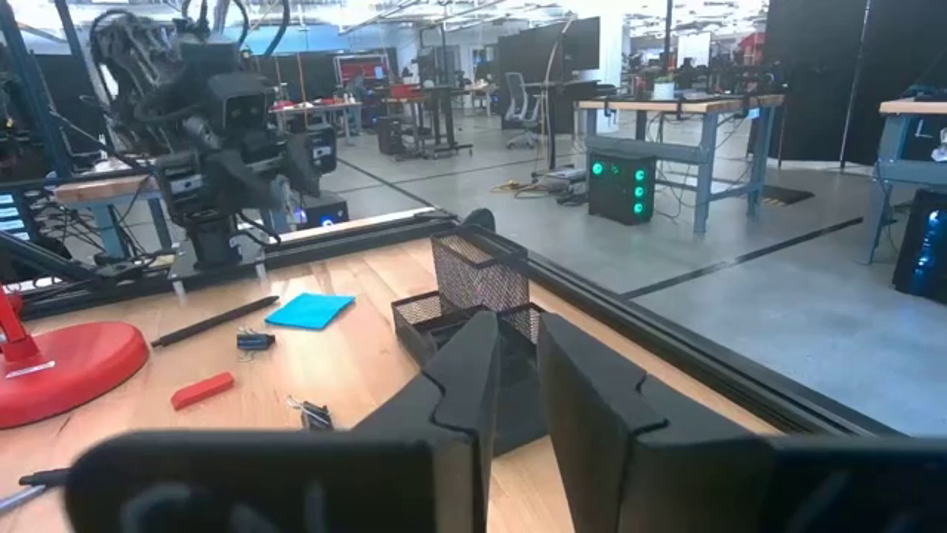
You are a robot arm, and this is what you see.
1. How far would my fingertips travel in a straight line to get to the small red rectangular block at [209, 387] (cm)? No need to be exact. Leave out the unit.
41
